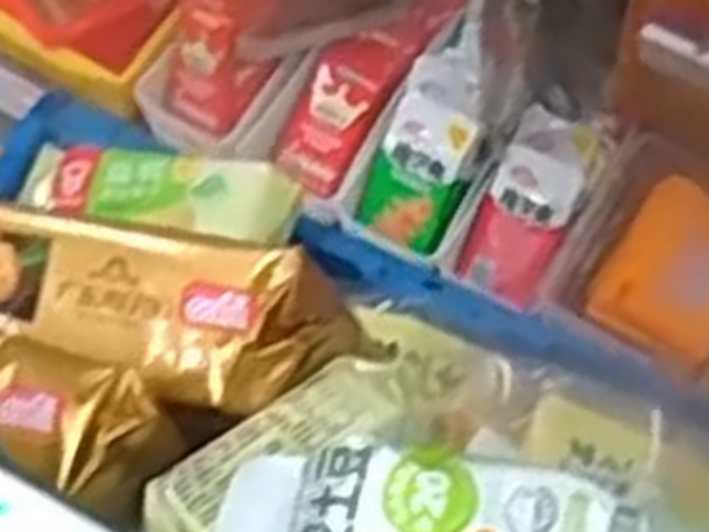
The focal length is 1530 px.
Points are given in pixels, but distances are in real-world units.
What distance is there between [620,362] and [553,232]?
137 mm

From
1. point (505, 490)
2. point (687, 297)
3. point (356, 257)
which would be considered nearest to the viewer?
point (505, 490)

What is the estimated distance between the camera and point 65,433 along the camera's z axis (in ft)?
1.74

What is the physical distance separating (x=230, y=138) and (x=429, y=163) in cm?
18.7

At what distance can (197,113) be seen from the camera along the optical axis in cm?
134.0

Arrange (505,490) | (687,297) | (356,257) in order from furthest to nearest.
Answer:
(687,297), (356,257), (505,490)

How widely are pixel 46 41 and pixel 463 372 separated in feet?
2.56

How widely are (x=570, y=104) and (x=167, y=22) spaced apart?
1.173ft

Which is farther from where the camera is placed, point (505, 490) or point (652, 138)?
point (652, 138)

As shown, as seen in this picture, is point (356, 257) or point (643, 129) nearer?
point (356, 257)

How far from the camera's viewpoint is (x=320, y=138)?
1331mm

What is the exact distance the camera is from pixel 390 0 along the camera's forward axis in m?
1.33

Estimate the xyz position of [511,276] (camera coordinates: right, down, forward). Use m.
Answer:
(0.132, 0.009, 1.287)

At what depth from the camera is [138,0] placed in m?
1.37

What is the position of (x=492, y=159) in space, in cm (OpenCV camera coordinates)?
(11.5, -8.9, 128.1)

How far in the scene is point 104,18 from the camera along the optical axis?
1.37 m

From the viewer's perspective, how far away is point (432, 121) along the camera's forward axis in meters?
1.29

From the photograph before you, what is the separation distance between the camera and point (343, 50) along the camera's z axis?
134.9 centimetres

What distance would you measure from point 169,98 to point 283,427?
81.4cm

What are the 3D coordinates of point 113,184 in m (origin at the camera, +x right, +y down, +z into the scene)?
(-0.106, -0.036, 0.693)

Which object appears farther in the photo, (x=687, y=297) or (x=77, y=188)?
(x=687, y=297)

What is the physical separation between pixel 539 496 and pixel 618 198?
82.2 cm

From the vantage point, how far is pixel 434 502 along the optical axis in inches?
18.98
